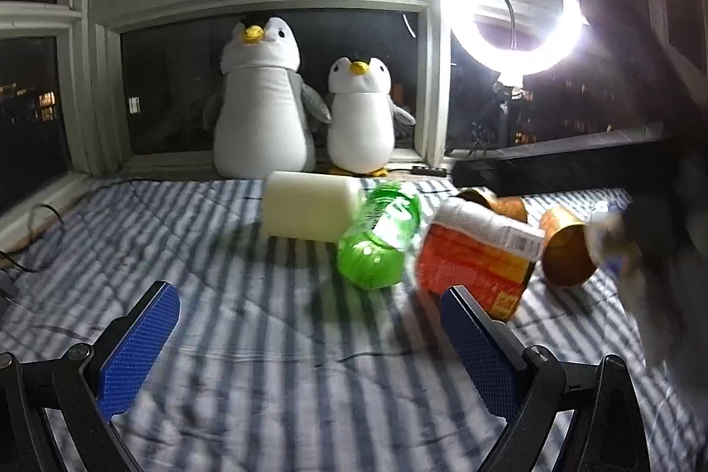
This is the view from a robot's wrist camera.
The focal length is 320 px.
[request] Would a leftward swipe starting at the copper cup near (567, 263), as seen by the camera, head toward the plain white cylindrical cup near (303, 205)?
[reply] Yes
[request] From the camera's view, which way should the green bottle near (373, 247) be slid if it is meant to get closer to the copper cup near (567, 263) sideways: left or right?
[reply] Right
